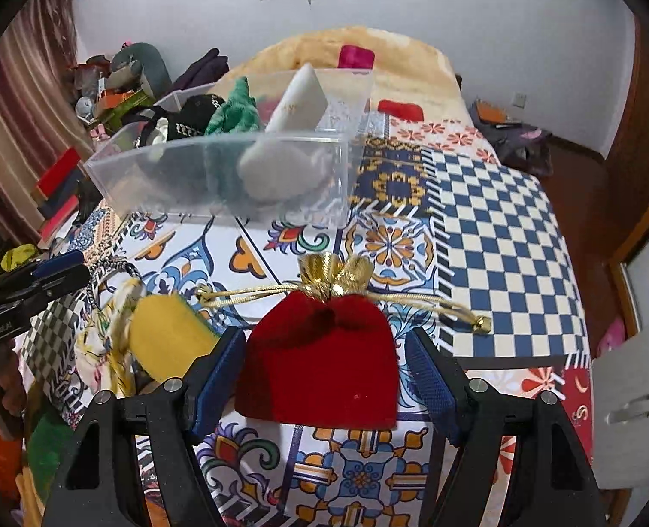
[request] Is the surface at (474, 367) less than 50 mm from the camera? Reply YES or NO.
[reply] NO.
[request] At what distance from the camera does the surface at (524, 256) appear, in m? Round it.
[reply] It's 0.16 m away.
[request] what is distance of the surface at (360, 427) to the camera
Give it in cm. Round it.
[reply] It's roughly 11 cm from the lens.
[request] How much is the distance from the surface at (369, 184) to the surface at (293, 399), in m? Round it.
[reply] About 0.17 m, straight-line.
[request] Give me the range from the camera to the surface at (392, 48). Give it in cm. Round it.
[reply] Estimated at 50 cm.
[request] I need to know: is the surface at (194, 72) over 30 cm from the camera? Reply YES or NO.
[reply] YES.
